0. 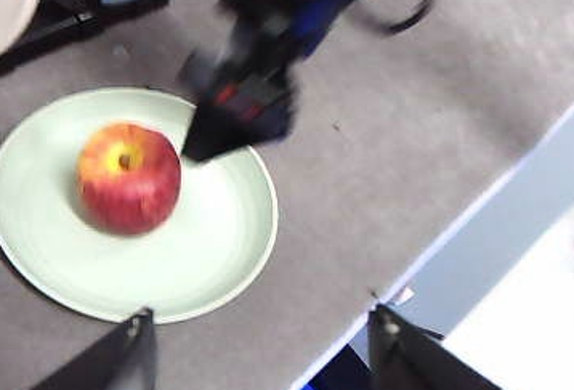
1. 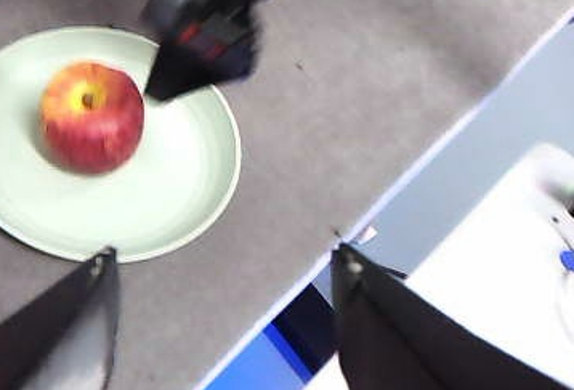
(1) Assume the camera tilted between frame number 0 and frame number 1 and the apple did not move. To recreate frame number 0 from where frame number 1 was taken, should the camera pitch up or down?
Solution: up
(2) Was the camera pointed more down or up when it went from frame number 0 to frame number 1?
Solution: down
